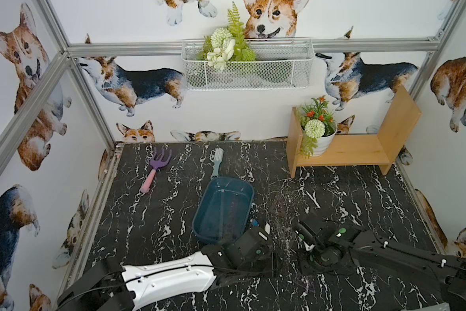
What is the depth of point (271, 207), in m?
1.040
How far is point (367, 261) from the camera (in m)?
0.573
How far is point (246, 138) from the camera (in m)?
1.280
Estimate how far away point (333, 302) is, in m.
0.834
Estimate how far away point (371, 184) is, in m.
1.105
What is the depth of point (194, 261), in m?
0.566
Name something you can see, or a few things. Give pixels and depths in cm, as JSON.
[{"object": "purple pink toy fork", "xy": [157, 163], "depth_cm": 117.5}, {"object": "potted flower white pot", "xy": [318, 124], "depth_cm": 96.1}, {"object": "teal plastic storage box", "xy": [223, 208], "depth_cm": 102.9}, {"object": "wooden corner shelf", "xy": [394, 124], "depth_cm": 107.6}]
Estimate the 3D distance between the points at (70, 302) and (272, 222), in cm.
65.6
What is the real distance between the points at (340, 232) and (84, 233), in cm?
86.2
